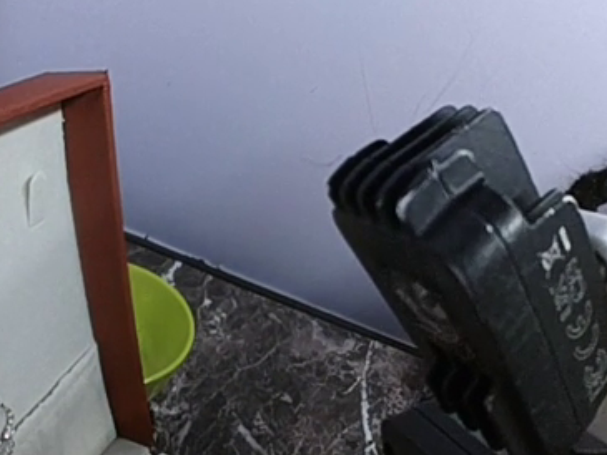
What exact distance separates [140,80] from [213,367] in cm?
27.4

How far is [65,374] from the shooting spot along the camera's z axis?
203 millimetres

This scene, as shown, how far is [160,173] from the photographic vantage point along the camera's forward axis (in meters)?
0.535

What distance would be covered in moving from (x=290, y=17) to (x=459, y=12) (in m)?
0.136

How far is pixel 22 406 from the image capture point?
7.06 inches

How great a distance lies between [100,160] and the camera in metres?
0.185

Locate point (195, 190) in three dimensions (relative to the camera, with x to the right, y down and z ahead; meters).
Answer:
(-0.102, -0.036, 0.536)

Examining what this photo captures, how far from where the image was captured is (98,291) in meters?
0.210

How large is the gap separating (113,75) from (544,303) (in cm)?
50.4

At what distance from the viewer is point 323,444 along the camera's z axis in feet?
1.162

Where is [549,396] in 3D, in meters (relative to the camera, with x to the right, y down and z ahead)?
(0.035, 0.023, 0.074)

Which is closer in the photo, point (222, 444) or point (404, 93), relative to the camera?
point (222, 444)

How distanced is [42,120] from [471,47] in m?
0.352

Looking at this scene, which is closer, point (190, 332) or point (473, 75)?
point (190, 332)

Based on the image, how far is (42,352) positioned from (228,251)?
36.8 cm

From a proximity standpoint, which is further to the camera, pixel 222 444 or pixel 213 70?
pixel 213 70

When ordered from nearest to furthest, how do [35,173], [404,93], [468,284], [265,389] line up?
[468,284] < [35,173] < [265,389] < [404,93]

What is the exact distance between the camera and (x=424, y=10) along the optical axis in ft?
1.384

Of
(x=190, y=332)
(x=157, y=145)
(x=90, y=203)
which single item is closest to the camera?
(x=90, y=203)

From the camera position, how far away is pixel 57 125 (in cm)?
17.9

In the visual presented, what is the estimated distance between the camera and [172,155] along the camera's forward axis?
1.719 ft

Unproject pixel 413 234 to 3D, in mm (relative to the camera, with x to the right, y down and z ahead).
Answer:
(13, 1, 69)
